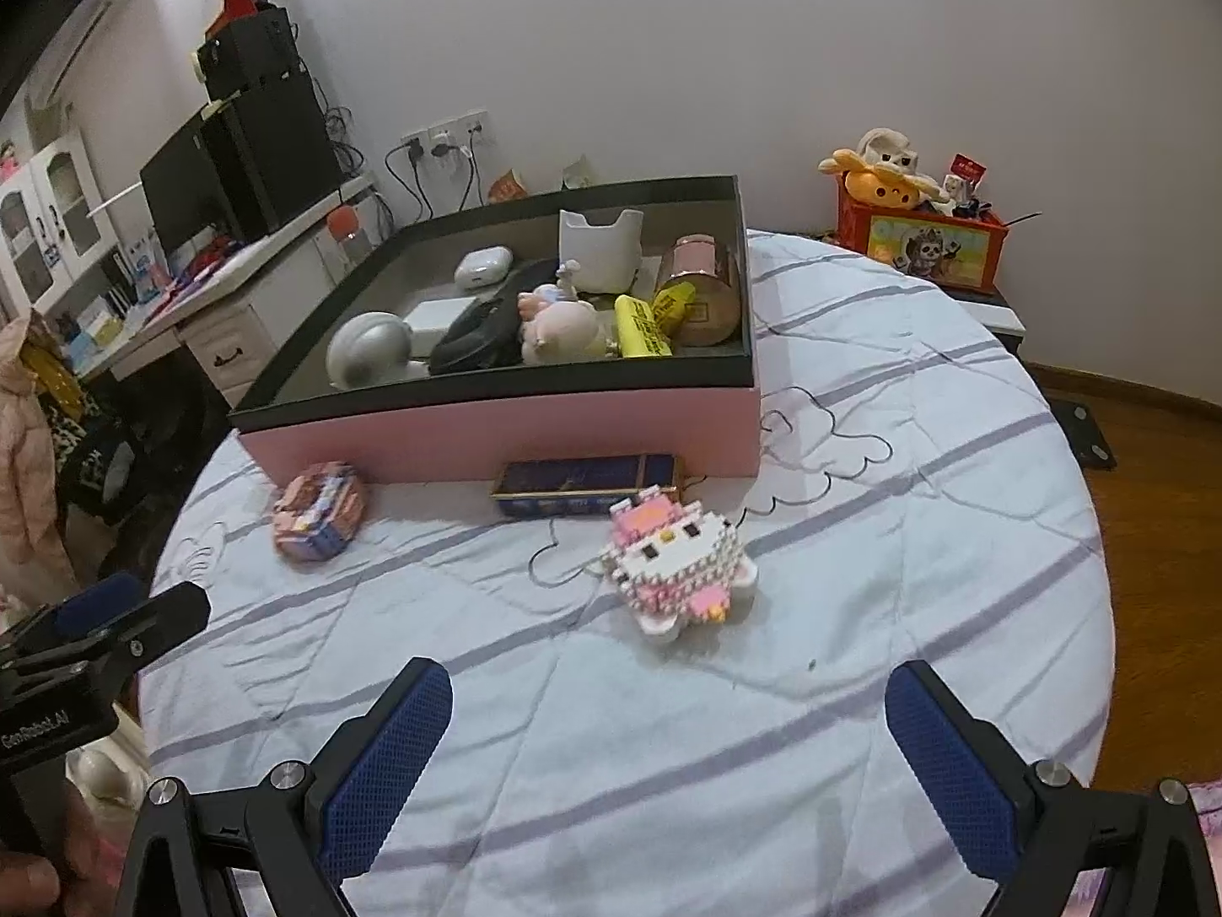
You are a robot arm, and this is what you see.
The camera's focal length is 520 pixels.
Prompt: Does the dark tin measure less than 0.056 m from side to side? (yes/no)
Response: Yes.

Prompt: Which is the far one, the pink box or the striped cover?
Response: The pink box.

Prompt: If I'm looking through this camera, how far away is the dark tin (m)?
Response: 0.209 m.

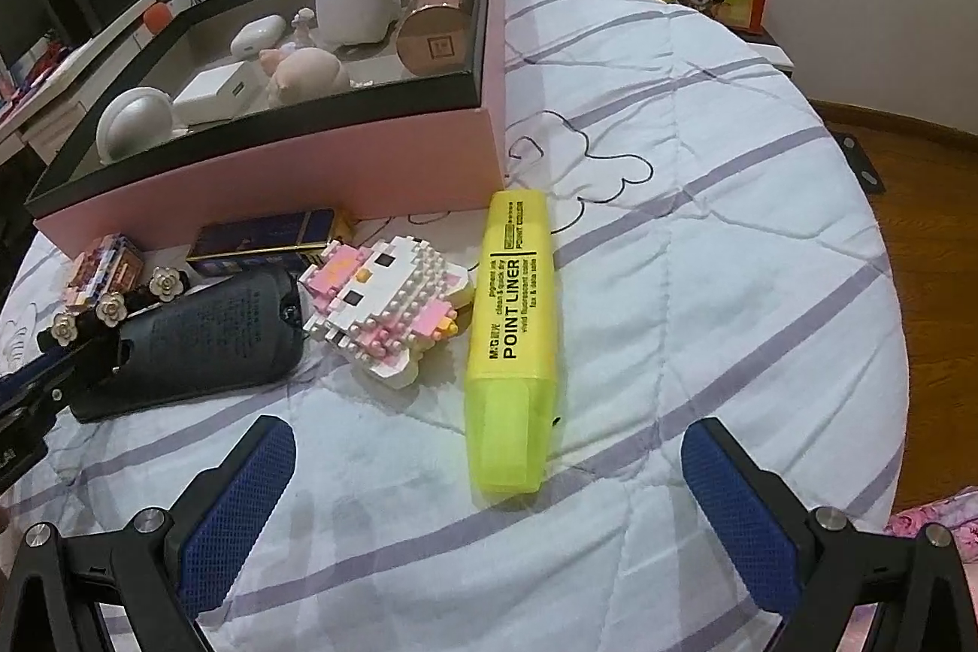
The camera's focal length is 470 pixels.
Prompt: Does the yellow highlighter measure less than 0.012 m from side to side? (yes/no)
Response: No.

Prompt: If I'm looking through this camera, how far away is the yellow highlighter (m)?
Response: 0.133 m.

